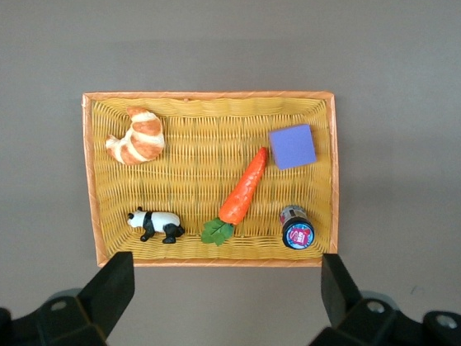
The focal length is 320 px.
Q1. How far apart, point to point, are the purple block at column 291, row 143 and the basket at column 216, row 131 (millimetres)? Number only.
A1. 139

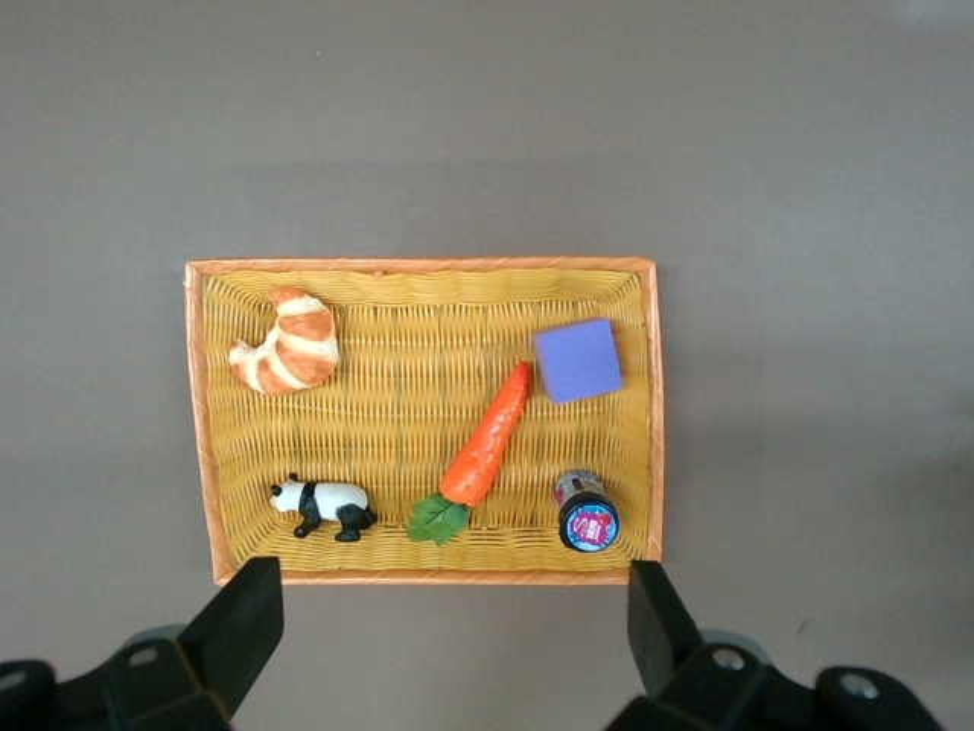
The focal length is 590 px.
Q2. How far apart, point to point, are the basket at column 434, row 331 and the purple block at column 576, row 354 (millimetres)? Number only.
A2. 140

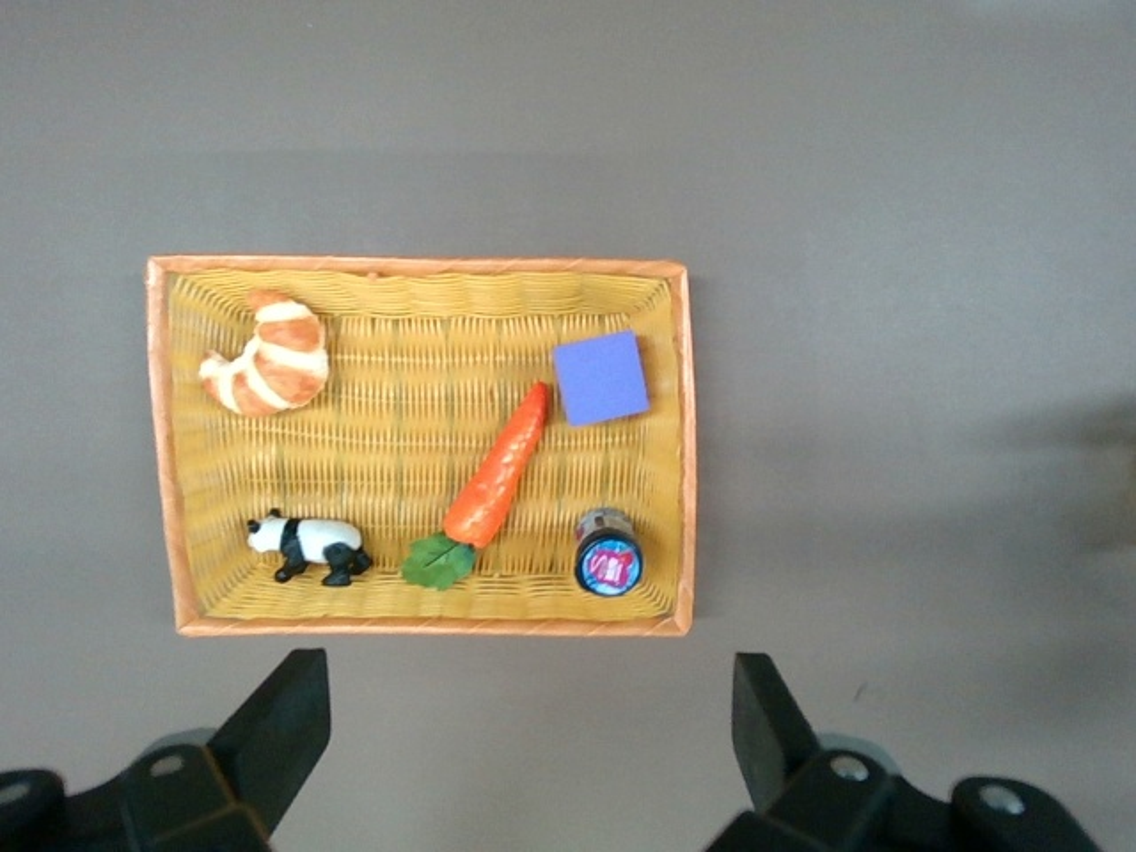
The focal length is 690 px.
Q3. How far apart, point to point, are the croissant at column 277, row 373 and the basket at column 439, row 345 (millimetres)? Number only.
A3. 125

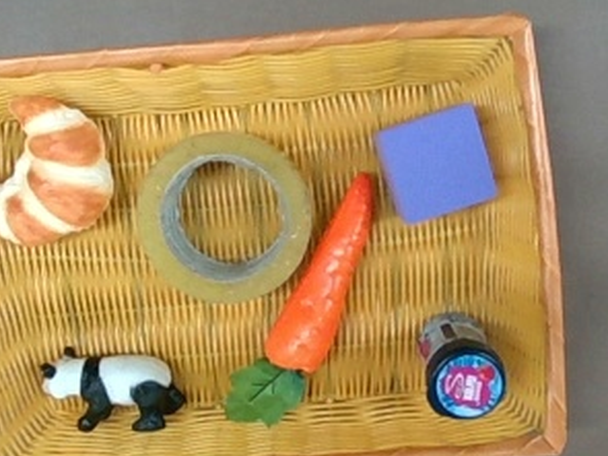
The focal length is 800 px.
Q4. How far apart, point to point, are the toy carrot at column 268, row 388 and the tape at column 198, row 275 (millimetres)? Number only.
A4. 93

